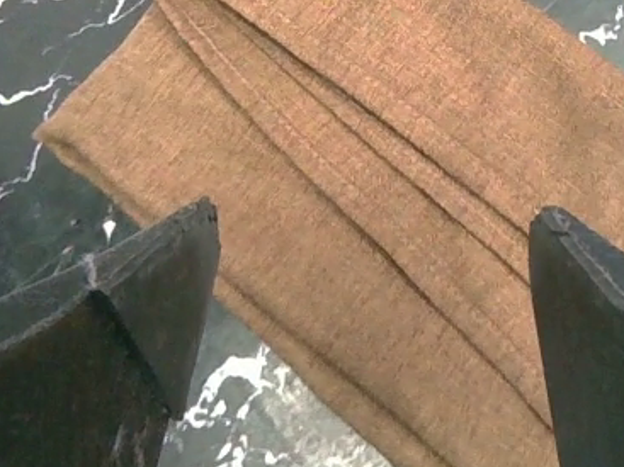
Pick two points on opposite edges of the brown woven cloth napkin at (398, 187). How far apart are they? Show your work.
True size ≈ 14.7 cm
Endpoints: (260, 335), (552, 24)
Size in the image = √((552 − 260)² + (335 − 24)²) = 427 px
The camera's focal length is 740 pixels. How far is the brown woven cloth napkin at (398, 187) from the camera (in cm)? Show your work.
Distance = focal length × true size ÷ size in the image = 740 × 14.7 ÷ 427 = 25.5 cm
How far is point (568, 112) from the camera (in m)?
0.256
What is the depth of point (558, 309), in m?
0.120
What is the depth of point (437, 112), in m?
0.260
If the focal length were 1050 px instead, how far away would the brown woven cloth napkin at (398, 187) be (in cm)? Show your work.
Distance = focal length × true size ÷ size in the image = 1050 × 14.7 ÷ 427 = 36.1 cm
